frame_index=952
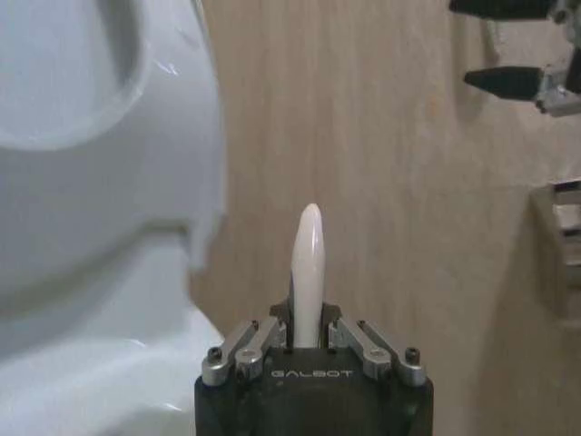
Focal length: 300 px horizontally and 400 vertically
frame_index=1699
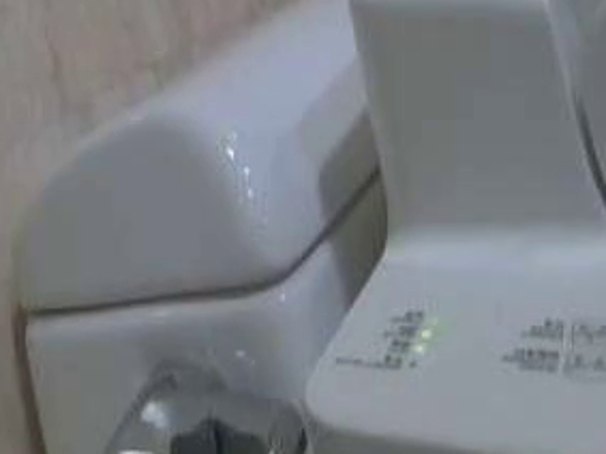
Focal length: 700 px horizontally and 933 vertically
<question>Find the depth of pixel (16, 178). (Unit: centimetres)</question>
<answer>43.8</answer>
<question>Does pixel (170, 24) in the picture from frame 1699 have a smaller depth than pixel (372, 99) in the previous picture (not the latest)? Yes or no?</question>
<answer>No</answer>
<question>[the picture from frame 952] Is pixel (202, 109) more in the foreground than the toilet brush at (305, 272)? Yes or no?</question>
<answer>No</answer>
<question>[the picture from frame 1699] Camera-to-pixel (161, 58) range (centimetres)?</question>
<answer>58.9</answer>
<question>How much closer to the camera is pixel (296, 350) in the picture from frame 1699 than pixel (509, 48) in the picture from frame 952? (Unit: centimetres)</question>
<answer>8.9</answer>
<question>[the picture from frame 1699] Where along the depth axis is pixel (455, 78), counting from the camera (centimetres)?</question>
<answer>27.2</answer>
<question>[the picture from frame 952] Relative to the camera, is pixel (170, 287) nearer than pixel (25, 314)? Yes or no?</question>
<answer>No</answer>
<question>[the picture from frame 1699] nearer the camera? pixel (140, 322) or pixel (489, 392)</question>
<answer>pixel (489, 392)</answer>
